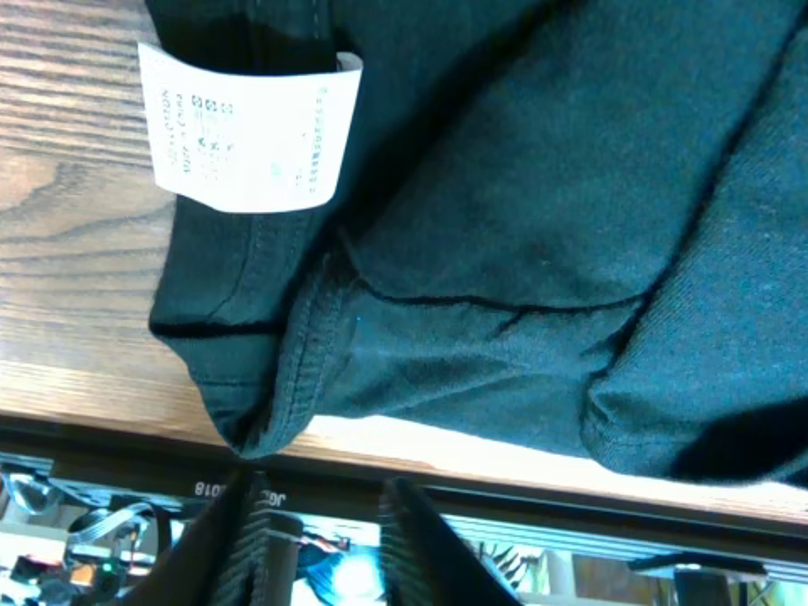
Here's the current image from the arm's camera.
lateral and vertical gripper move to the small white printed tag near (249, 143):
1.2 centimetres left and 5.6 centimetres up
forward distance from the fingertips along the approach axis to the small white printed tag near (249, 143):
2.1 centimetres
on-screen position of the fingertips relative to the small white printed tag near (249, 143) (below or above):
below
